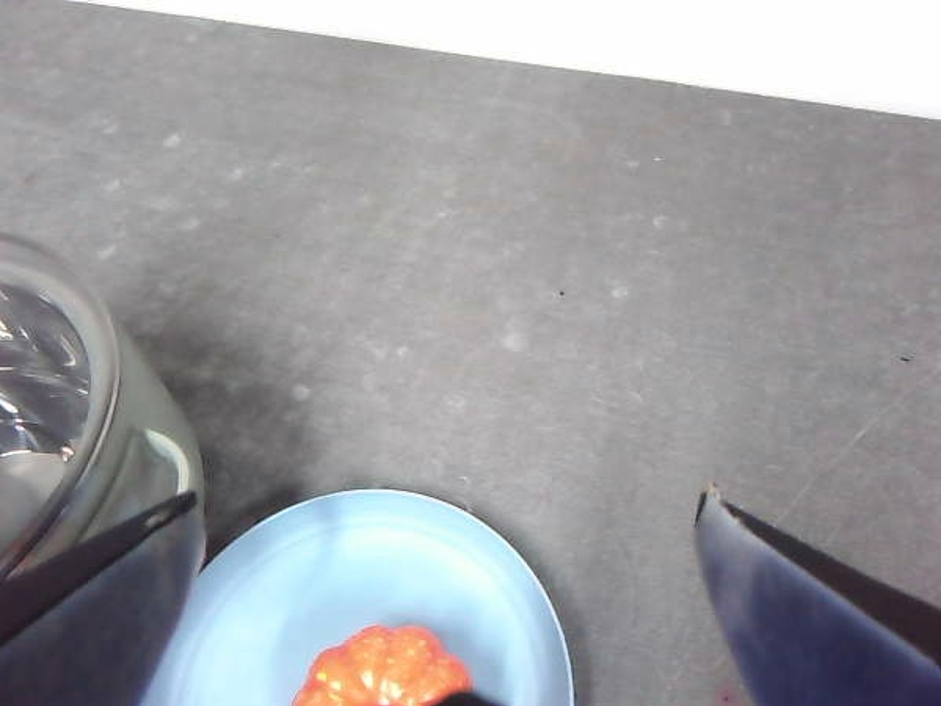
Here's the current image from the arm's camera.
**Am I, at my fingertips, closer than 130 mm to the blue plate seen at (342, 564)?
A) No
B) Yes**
A

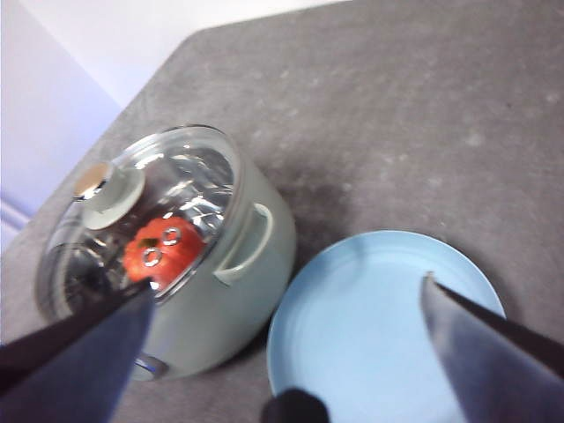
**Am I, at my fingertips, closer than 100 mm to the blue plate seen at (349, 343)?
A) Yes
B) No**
B

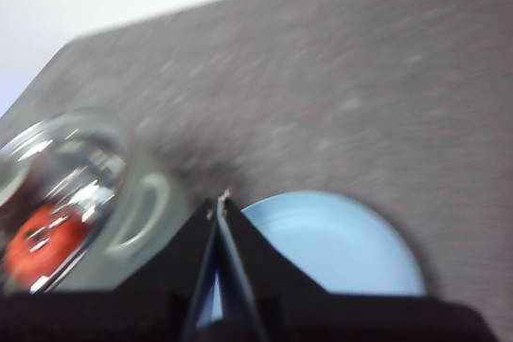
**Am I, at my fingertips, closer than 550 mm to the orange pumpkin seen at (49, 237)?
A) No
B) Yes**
B

